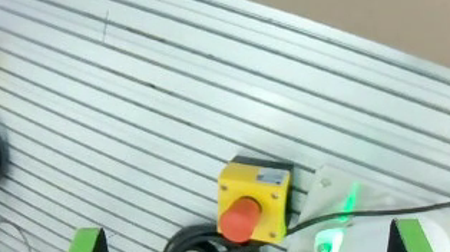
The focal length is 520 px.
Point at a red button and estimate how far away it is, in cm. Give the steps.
Pixel: (238, 221)
Edges: (229, 238), (251, 198)
Span in the image = √((251 − 229)² + (238 − 198)²) = 46 px
Real span ≈ 4.9 cm
Distance from the camera = focal length × real span ÷ span in the image = 520 × 4.9 ÷ 46 = 55.4 cm
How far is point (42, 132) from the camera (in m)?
0.71
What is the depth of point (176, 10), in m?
0.58
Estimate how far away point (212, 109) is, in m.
0.60
